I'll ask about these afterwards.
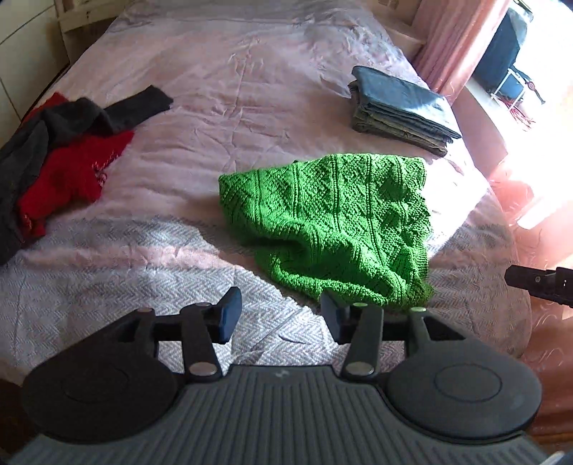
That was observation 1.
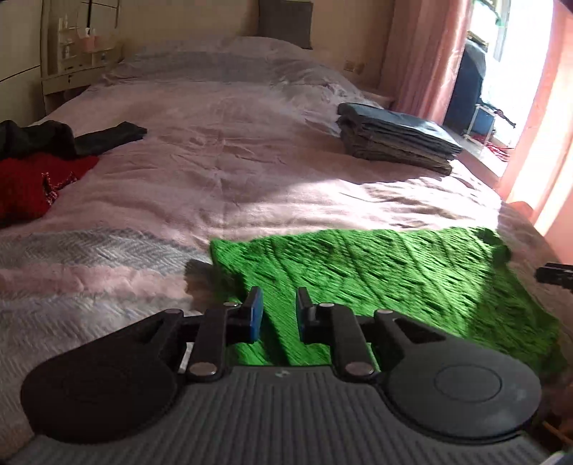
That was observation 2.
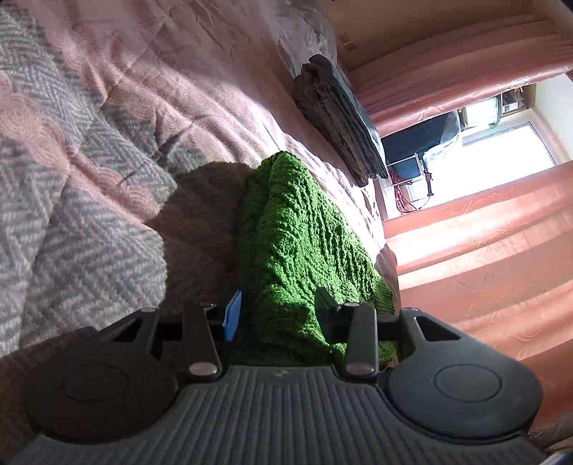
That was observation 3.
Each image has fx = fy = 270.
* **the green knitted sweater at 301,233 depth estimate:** 20.8 cm
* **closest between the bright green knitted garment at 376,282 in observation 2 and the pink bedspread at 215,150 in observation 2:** the bright green knitted garment
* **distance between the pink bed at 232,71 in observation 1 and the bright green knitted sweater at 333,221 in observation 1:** 57.2 cm
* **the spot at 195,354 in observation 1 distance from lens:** 6.7 cm
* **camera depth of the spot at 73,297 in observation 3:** 9.2 cm
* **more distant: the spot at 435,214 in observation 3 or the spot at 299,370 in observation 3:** the spot at 435,214 in observation 3
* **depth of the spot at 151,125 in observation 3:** 18.8 cm
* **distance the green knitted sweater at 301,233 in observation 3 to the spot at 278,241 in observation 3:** 3.4 cm
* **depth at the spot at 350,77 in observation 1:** 78.7 cm
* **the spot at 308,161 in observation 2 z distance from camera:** 53.2 cm
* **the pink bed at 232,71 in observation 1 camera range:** 70.4 cm
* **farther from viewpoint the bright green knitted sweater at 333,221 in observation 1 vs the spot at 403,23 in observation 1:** the spot at 403,23 in observation 1
